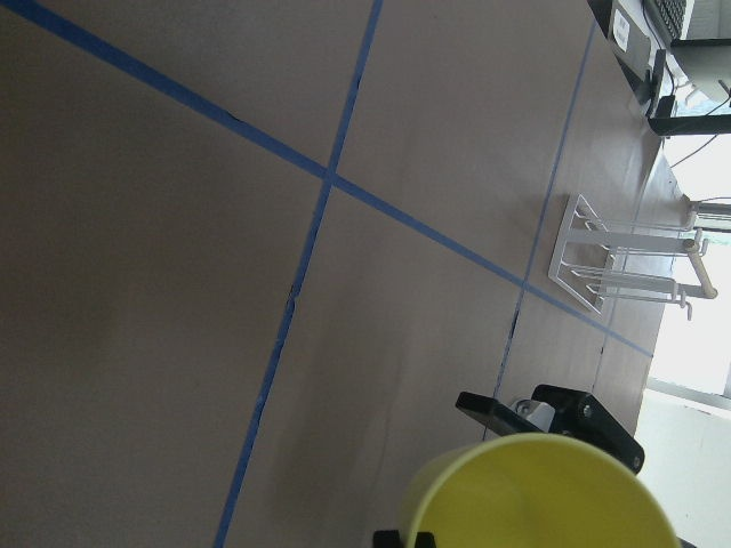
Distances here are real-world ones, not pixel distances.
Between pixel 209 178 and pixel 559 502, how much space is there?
0.275 m

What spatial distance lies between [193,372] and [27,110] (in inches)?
7.32

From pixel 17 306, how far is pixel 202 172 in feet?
0.433

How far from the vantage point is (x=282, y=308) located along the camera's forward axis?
413mm

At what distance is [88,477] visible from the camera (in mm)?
321

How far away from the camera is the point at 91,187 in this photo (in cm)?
29.7

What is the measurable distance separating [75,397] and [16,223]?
0.345ft

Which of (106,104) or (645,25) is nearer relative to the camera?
(106,104)

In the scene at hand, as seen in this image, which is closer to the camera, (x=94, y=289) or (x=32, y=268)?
(x=32, y=268)

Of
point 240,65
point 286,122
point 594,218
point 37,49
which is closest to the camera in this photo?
point 37,49

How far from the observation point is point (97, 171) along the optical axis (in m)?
0.298

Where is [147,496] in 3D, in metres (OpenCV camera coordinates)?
(-0.145, 0.146, 0.353)

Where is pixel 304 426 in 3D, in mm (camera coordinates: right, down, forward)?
(-52, 127, 450)

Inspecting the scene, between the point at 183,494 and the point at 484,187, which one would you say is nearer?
the point at 183,494

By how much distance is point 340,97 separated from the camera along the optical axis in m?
0.423

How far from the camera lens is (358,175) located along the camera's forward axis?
451 mm

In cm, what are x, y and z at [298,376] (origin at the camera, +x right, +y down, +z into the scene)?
(-5.5, 8.1, 43.7)

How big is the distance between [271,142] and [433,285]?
0.251 m

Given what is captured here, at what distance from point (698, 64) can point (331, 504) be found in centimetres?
101.9

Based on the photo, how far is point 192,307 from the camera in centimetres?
35.6

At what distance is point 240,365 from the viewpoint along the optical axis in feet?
1.287

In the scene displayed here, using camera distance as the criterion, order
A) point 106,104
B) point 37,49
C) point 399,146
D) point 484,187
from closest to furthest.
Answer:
point 37,49
point 106,104
point 399,146
point 484,187

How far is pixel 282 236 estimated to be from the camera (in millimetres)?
402
